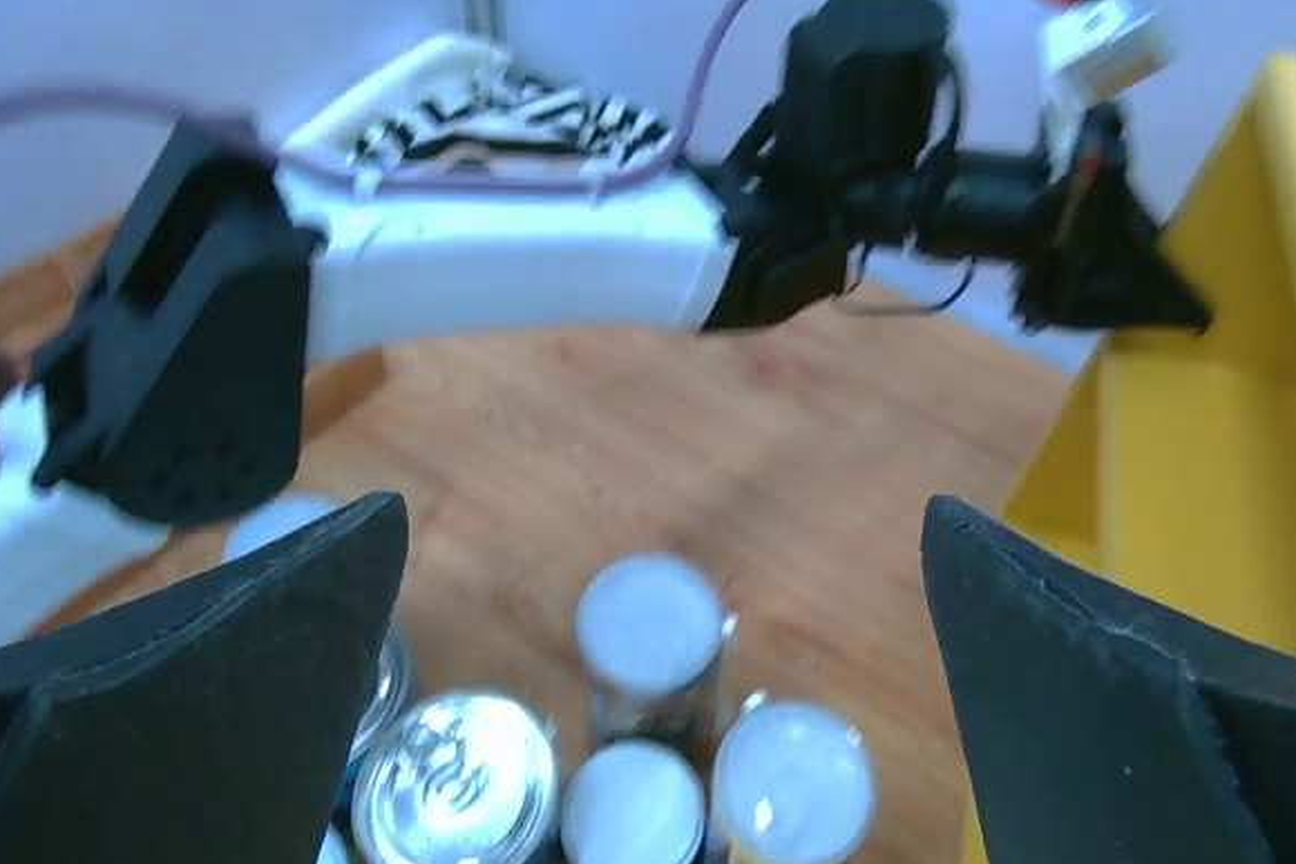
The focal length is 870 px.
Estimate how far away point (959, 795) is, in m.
0.489
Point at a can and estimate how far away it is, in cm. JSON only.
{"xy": [459, 786], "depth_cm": 37.1}
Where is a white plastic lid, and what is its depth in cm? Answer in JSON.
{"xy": [631, 820], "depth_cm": 39.9}
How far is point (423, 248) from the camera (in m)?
0.308
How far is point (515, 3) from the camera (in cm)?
88.8
